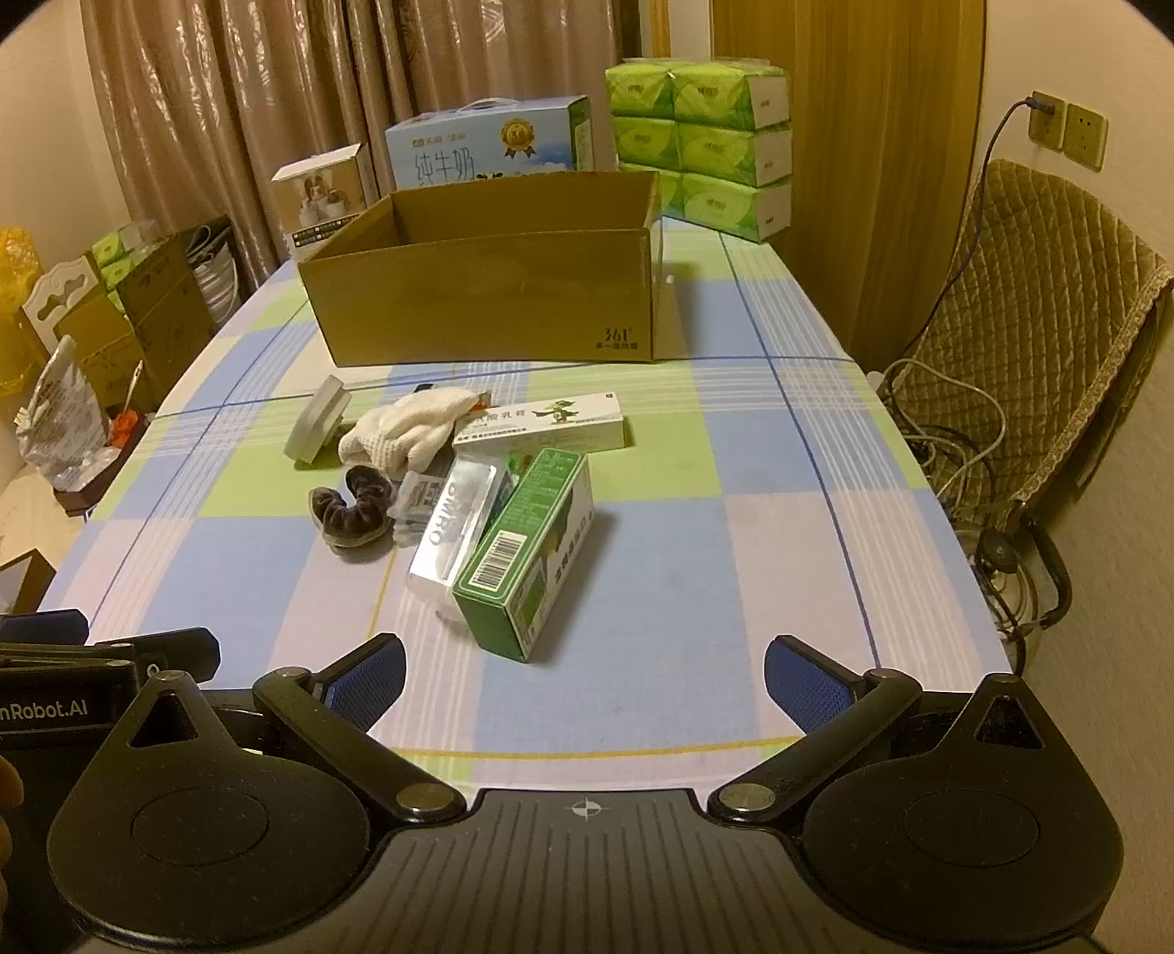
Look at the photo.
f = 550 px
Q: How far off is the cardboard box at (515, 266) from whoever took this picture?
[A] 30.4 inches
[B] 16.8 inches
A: B
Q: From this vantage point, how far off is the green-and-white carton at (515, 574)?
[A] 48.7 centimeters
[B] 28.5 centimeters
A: B
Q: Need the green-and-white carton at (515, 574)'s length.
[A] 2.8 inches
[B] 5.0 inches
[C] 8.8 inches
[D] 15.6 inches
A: B
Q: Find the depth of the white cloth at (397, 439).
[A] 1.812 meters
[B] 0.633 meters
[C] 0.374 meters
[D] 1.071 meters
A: C
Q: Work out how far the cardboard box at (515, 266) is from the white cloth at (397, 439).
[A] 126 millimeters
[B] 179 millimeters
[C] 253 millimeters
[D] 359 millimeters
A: B
